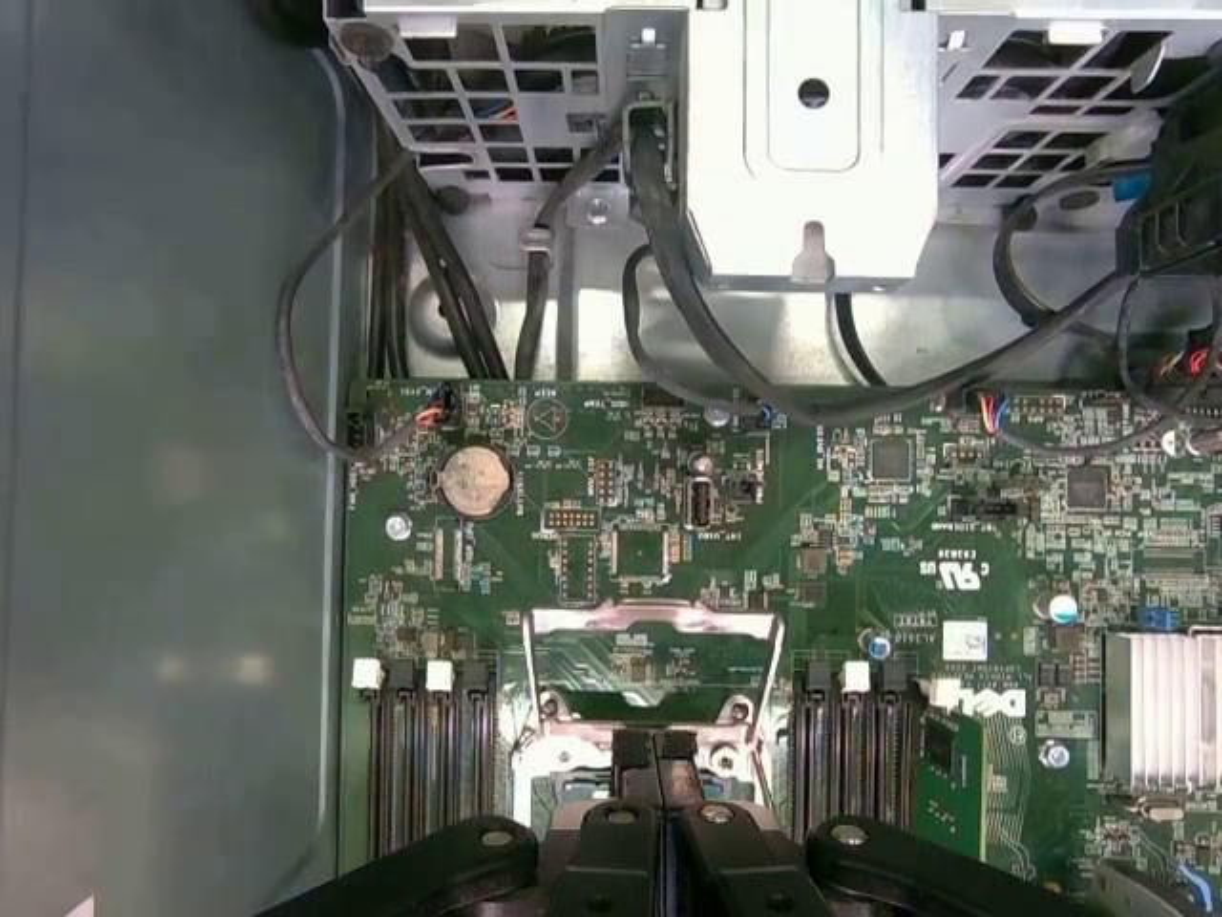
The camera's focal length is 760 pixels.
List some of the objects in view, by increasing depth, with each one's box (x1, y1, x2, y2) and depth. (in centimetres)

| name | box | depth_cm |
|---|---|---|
| black cable | [628, 132, 1125, 426] | 15.9 |
| black cable | [514, 111, 622, 380] | 20.2 |
| silver metal heatsink | [1106, 632, 1222, 789] | 21.1 |
| black cable | [993, 162, 1149, 353] | 21.1 |
| black cable | [997, 279, 1222, 458] | 21.5 |
| black memory slot | [873, 693, 905, 823] | 21.8 |
| black memory slot | [834, 693, 871, 816] | 21.9 |
| black memory slot | [369, 697, 388, 858] | 22.0 |
| black memory slot | [462, 692, 495, 818] | 22.1 |
| black memory slot | [430, 693, 462, 831] | 22.2 |
| green motherboard | [340, 382, 1222, 896] | 22.2 |
| black cable | [832, 294, 886, 388] | 22.9 |
| black cable | [401, 164, 508, 378] | 23.1 |

